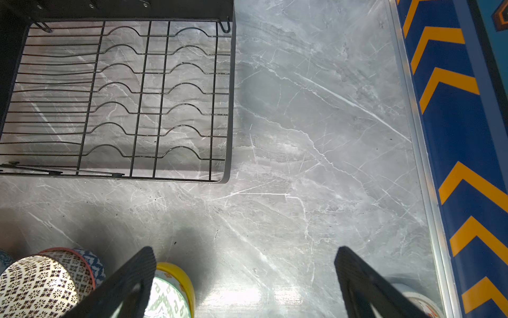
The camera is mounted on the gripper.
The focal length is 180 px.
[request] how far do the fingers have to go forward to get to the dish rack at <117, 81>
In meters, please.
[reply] Looks like 0.298 meters.
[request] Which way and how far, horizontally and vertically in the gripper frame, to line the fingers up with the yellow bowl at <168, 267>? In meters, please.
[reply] The alignment correction needed for the yellow bowl at <168, 267> in the end effector's frame is 0.104 meters to the left and 0.146 meters down.
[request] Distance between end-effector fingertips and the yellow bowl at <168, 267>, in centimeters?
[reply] approx 20.0 centimeters
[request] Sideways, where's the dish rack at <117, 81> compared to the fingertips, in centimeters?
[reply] For the dish rack at <117, 81>: 24.1 centimeters to the left.
